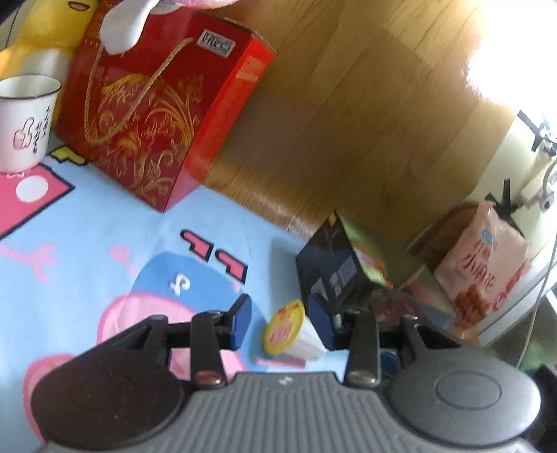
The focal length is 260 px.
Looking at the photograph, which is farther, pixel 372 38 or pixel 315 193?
pixel 315 193

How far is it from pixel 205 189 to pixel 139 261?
0.16m

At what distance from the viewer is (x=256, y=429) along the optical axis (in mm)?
42

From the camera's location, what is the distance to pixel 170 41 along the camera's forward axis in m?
0.16

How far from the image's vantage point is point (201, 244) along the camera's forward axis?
25.0cm

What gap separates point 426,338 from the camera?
0.07 metres

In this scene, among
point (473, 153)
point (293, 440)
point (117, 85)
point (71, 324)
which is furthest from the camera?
point (473, 153)

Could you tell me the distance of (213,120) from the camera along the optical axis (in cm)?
21.7

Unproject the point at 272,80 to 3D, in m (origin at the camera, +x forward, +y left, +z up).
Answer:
(0.283, 0.016, 0.200)

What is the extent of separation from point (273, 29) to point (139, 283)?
0.32m

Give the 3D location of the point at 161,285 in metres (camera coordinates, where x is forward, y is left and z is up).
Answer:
(0.188, 0.098, -0.037)

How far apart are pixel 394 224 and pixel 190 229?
1.036 feet

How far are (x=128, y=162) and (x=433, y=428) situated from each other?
0.29 meters

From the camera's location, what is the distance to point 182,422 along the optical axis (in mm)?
43

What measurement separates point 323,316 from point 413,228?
36.2 centimetres

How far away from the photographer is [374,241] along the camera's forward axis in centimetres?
29.8

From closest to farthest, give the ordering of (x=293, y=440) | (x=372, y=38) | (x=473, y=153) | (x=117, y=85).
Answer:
(x=293, y=440), (x=117, y=85), (x=372, y=38), (x=473, y=153)

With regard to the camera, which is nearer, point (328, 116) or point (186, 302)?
point (186, 302)

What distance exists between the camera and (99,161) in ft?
0.73

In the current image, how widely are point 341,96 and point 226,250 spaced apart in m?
0.23

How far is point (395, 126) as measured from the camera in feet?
0.99

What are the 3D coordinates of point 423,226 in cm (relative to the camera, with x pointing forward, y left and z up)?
(40.4, -24.0, 2.3)

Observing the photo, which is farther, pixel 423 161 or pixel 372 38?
pixel 423 161
